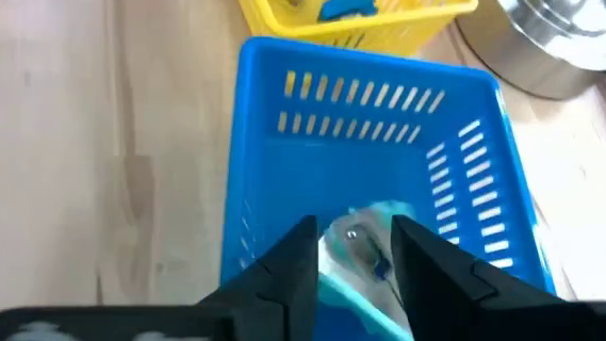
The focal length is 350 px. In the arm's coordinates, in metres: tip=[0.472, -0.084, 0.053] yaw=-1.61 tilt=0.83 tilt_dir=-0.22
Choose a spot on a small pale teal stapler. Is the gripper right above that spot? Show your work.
Small pale teal stapler: pixel (355, 246)
Going straight down, the gripper lands at: (339, 256)
Offset right in the image ≈ 0.007 m
Offset up in the image ≈ 0.005 m
Image right, in the arm's axes = (cos(yaw), sin(yaw)) = (cos(-1.61), sin(-1.61)) = (-0.039, -0.999)
Image up, in the arm's axes = (-sin(yaw), cos(yaw)) = (0.999, -0.039)
Move = offset right × image right + offset up × image up = 0.007 × (-0.039, -0.999) + 0.005 × (0.999, -0.039) = (0.005, -0.007) m
New position = tip + move = (0.472, -0.084) + (0.005, -0.007) = (0.477, -0.091) m
Distance to move = √(0.005² + (-0.007)²) = 0.009 m
Lined up (within 0.02 m)? 0.009 < 0.02, so yes
